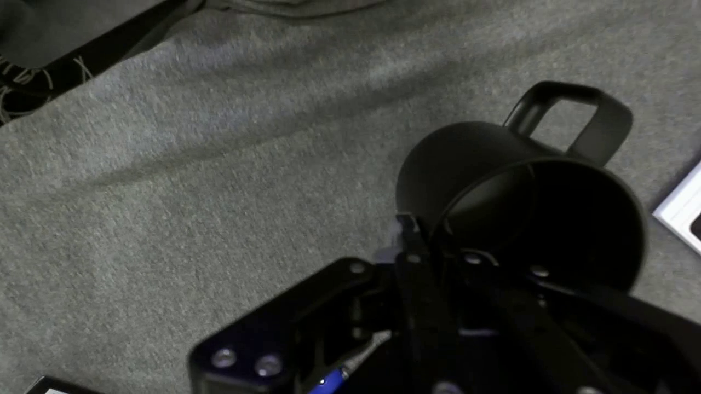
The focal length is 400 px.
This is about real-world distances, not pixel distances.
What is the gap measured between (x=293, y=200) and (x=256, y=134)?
0.174 feet

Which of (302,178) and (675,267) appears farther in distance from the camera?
(675,267)

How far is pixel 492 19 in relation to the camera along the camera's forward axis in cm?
26.4

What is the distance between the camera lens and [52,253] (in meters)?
0.285

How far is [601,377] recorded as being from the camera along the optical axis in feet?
0.239

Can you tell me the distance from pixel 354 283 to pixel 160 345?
262mm

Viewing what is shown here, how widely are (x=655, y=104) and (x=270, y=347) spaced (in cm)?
32.8

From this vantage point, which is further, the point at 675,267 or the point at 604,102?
the point at 675,267

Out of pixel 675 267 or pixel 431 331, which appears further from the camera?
pixel 675 267

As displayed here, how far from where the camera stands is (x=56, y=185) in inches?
10.71

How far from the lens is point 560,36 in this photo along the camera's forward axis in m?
0.271

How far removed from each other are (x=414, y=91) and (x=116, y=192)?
217 mm

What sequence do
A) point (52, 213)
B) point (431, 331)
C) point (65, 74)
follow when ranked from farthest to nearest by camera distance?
point (52, 213) > point (65, 74) > point (431, 331)

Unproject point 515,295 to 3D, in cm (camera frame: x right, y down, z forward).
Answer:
(4.1, 2.4, 10.1)

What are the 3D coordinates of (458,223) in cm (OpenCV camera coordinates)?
(6.1, 1.4, 22.5)

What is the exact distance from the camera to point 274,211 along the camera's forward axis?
0.950ft

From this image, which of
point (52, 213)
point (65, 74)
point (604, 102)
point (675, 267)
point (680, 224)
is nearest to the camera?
point (604, 102)

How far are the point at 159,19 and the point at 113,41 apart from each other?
3.2 cm

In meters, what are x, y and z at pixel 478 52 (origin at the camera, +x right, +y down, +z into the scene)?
(0.086, -0.099, 0.269)

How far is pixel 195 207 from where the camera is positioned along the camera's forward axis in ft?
0.934

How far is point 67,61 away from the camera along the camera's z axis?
0.837ft

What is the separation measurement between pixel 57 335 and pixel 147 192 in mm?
134

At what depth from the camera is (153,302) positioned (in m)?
0.300
